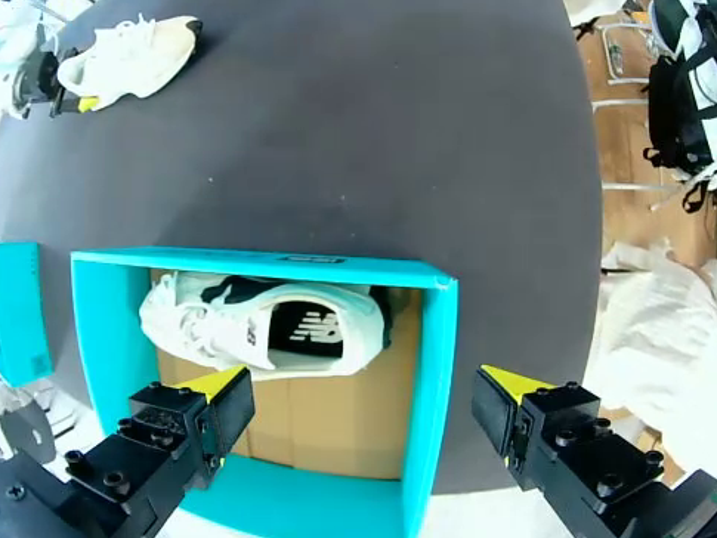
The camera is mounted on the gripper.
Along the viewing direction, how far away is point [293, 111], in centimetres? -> Its depth is about 33.1 centimetres.
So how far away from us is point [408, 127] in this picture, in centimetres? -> 32.1 centimetres from the camera.
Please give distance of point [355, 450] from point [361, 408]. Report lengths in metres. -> Approximately 0.065 metres.
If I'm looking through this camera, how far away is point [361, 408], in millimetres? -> Estimated at 349 millimetres.
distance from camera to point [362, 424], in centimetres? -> I'd estimate 35.0 centimetres.
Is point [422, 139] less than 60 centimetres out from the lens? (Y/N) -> Y.
